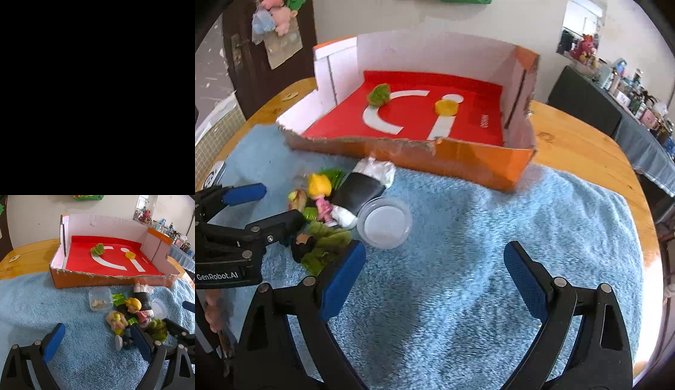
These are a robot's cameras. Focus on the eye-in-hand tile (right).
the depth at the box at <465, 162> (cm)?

roughly 13 cm

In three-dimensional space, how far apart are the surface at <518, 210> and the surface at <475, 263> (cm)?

roughly 6 cm

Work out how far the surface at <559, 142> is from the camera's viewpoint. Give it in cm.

roughly 23 cm

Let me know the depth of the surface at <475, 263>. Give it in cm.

roughly 11 cm

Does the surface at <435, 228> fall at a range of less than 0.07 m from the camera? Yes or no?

no

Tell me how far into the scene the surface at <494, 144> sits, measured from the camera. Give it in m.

roughly 0.19 m

